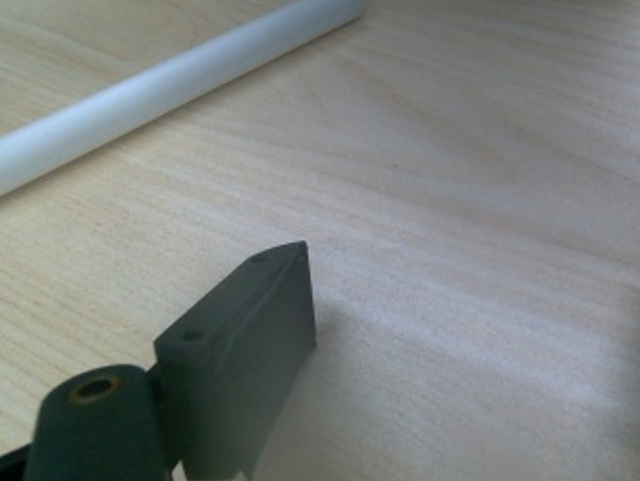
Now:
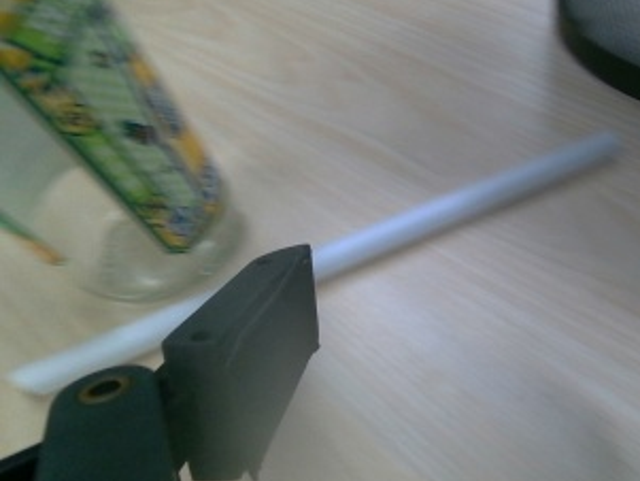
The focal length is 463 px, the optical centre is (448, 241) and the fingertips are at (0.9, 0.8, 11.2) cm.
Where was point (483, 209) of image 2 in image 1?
[188, 93]
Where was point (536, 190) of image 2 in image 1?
[259, 62]
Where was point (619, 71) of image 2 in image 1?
out of view
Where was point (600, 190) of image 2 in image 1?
[342, 53]
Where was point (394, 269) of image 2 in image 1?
[62, 192]
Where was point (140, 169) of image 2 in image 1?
out of view
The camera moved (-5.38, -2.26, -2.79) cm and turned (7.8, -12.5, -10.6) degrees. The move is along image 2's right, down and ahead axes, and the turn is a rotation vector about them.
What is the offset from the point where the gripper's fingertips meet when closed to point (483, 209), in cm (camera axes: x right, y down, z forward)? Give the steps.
Match in image 1: (188, 93)
Lens distortion: small
With the camera's turn undone = (188, 93) rotated by (-7.8, 12.5, 10.6) degrees = (336, 138)
Shift in x = 336 − 483 = -147 px
Pixels from centre = 336 − 448 = -112 px
Depth = (focal length × move right − pixels from centre × move ahead) / shift = (463 × (-5.38) − (-112) × (-2.79)) / (-147) = (-2490.94 − 312.48) / (-147) = -2803.42 / (-147) = 19.1 cm
Right of the camera = (x − centre x) × depth / focal length = (483 − 448) × 19.1 / 463 = 1.4 cm
Down from the camera = (y − centre y) × depth / focal length = (209 − 241) × 19.1 / 463 = -1.3 cm
Offset = (right, down, depth) − fingertips = (1.4, -1.3, 19.1) − (0.9, 0.8, 11.2) = (0.5, -2.1, 7.9) cm
Between the fingers? no
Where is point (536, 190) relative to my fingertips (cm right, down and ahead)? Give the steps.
Match in image 1: (259, 62)
Lens distortion: small
With the camera's turn undone = (259, 62) rotated by (-7.8, 12.5, 10.6) degrees = (400, 119)
Shift in x = 400 − 536 = -136 px
Pixels from centre = 400 − 448 = -48 px
Depth = (focal length × move right − pixels from centre × move ahead) / shift = (463 × (-5.38) − (-48) × (-2.79)) / (-136) = (-2490.94 − 133.92) / (-136) = -2624.86 / (-136) = 19.3 cm
Right of the camera = (x − centre x) × depth / focal length = (536 − 448) × 19.3 / 463 = 3.7 cm
Down from the camera = (y − centre y) × depth / focal length = (190 − 241) × 19.3 / 463 = -2.1 cm
Offset = (right, down, depth) − fingertips = (3.7, -2.1, 19.3) − (0.9, 0.8, 11.2) = (2.8, -2.9, 8.1) cm
Between the fingers? no
